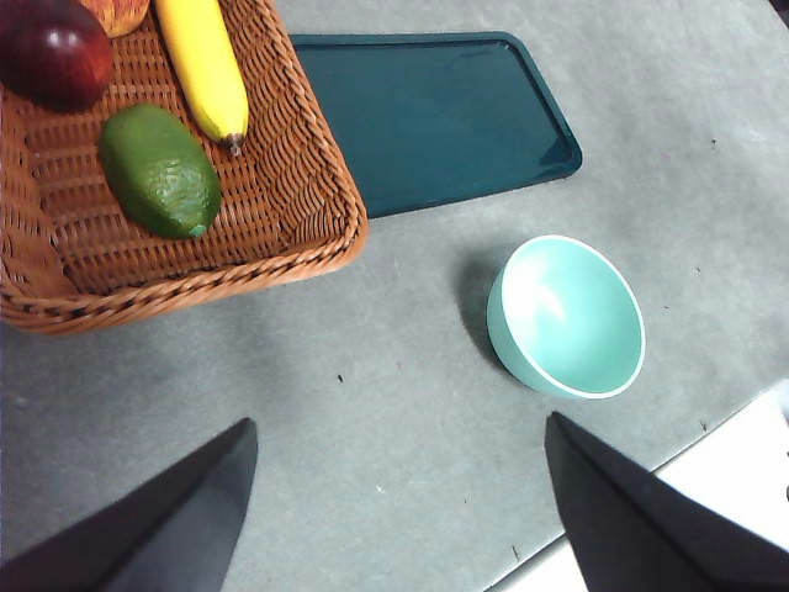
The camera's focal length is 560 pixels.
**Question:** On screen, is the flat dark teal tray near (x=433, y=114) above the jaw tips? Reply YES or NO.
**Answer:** YES.

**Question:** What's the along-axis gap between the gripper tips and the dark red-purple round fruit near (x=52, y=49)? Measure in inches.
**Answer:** Looks like 8.7 in.

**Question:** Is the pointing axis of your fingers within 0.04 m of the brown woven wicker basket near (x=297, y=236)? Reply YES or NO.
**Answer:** NO

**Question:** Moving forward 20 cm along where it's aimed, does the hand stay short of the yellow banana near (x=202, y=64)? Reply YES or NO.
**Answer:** YES

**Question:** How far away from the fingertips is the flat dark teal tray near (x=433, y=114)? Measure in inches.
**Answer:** 16.3 in from the fingertips.

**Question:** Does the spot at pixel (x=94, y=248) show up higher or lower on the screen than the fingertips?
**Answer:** The spot at pixel (x=94, y=248) is higher in the shot.

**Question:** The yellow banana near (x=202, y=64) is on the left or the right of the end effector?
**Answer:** Easy: left.

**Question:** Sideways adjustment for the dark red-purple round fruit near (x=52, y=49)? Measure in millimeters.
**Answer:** It comes to 189 mm to the left.

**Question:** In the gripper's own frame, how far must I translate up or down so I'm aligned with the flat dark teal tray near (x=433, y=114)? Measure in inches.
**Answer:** It's 1.9 in up.

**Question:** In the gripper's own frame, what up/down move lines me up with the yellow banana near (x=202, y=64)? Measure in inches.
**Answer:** Move 3.3 in up.

